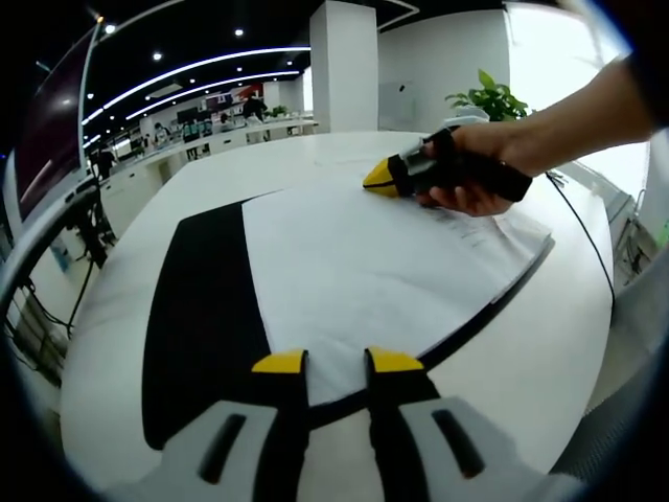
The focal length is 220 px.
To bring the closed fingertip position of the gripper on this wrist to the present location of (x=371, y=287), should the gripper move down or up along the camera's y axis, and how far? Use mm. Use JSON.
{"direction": "up", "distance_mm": 32}

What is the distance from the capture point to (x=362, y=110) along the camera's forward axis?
99.92 inches

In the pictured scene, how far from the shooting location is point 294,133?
4.229 m

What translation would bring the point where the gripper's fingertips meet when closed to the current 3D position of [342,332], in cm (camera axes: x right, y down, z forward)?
(0.0, -0.7, 1.8)

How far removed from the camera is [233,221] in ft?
0.877

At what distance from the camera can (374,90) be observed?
2.418m

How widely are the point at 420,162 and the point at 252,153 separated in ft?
2.093

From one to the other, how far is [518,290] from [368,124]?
10.307 ft

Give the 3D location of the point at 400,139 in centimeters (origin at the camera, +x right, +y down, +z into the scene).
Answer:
(27.2, -47.5, 82.5)

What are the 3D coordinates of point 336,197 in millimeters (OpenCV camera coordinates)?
(-1, -74, 294)

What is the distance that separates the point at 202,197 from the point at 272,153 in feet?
1.107

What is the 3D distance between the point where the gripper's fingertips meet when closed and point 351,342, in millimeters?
13

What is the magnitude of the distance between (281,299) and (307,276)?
0.030 metres

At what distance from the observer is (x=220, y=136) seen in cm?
182.1

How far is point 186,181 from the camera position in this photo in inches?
19.27

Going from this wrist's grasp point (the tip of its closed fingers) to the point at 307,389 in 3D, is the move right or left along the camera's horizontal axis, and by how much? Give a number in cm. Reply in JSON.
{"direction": "left", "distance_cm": 2.0}

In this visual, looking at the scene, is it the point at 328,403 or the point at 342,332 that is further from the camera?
the point at 342,332

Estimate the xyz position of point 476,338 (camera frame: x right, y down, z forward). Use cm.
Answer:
(9.8, 6.2, 12.4)

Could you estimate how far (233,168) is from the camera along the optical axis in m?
0.514

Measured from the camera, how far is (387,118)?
3.143 m

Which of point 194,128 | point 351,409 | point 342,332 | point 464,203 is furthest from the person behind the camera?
point 194,128

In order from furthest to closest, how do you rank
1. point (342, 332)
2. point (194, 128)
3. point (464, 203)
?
point (194, 128) > point (464, 203) > point (342, 332)

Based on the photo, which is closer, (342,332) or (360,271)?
(342,332)

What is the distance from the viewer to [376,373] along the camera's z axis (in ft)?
0.282

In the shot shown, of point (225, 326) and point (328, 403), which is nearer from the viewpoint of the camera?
point (328, 403)

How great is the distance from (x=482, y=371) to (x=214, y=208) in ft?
1.256

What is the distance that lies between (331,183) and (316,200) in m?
0.062
